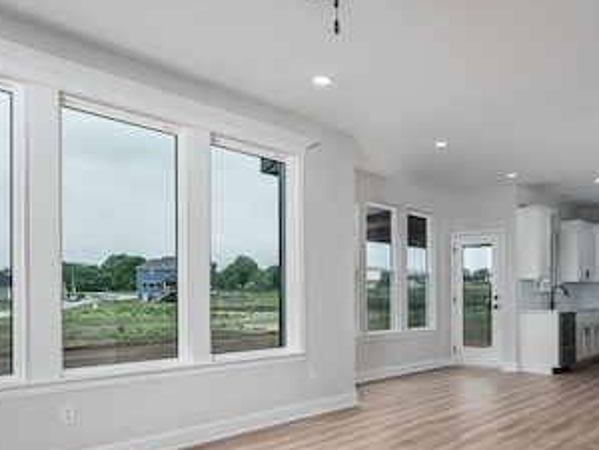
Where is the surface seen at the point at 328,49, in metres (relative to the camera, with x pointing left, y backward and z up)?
(-0.23, -3.84, 1.13)

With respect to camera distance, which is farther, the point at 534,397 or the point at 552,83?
the point at 534,397

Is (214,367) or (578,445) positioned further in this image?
(214,367)

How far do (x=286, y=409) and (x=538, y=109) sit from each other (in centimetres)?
342

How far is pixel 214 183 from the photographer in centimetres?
485

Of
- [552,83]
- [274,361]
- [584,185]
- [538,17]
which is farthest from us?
[584,185]

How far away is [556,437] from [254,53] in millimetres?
3542

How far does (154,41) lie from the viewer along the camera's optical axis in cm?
399

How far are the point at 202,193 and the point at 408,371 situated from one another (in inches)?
169

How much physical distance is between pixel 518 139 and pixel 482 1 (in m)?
2.84

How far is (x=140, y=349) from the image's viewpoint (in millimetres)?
4290

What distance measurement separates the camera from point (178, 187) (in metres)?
4.61

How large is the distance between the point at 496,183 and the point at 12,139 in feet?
19.5

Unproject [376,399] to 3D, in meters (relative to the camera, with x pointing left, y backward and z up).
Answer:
(-0.83, -5.76, -1.88)

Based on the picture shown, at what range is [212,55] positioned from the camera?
163 inches

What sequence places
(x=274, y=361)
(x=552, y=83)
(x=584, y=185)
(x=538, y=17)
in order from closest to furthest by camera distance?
(x=538, y=17)
(x=552, y=83)
(x=274, y=361)
(x=584, y=185)

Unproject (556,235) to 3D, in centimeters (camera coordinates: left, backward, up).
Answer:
(-423, -855, -14)

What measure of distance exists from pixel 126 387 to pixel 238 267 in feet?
4.47

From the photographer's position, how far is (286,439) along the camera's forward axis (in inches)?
168

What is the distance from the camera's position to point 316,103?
16.2 feet

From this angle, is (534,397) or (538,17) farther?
(534,397)

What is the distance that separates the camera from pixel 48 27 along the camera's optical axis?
395 centimetres

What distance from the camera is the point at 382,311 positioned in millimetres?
7451
